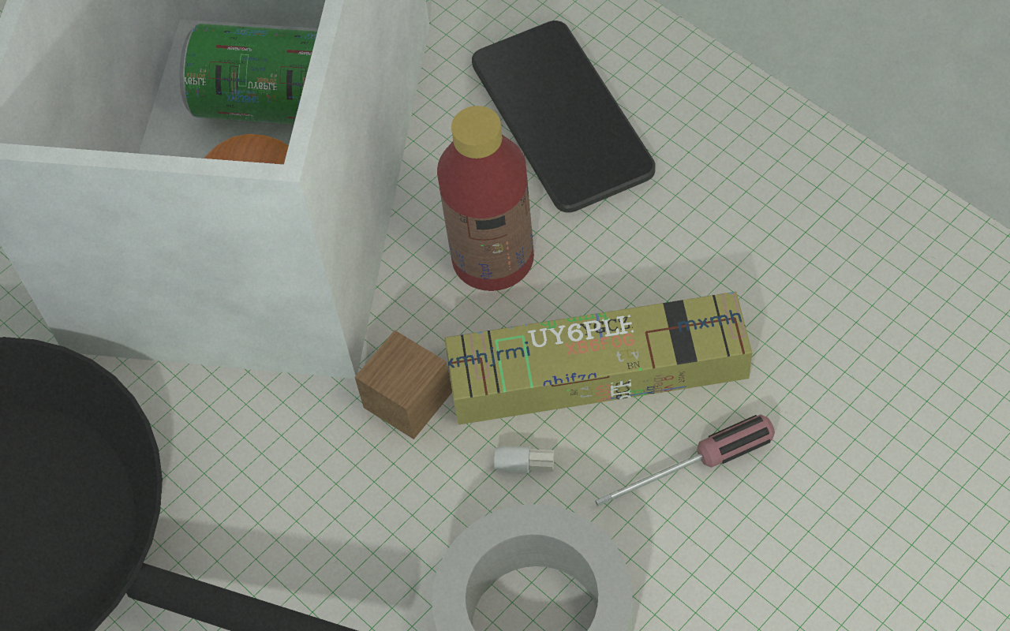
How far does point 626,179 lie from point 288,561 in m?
0.349

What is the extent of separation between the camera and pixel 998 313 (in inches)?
42.53

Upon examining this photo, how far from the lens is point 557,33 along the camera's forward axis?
3.986 ft

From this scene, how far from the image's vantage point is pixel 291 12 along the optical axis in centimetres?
122.7

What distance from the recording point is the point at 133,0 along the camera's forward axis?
3.787ft

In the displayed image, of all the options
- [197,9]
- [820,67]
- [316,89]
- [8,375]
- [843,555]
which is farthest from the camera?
[820,67]

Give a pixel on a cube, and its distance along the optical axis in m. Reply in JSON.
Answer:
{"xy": [404, 384], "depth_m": 1.034}

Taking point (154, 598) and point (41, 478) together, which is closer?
point (154, 598)

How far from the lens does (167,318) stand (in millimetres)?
1050

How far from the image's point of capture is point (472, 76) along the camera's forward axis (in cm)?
121.0

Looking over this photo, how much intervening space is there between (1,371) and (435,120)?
0.347 m

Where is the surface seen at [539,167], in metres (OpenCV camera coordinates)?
(0.024, -0.103, 1.154)

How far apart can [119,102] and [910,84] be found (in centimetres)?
130.5

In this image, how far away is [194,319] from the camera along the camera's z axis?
104.6 cm

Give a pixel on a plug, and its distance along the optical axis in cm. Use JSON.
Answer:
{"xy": [522, 459], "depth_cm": 103.3}

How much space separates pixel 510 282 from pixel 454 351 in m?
0.082

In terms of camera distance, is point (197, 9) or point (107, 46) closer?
point (107, 46)

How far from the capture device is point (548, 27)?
1219 mm

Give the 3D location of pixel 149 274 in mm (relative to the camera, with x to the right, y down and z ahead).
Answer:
(-215, -25, 1005)
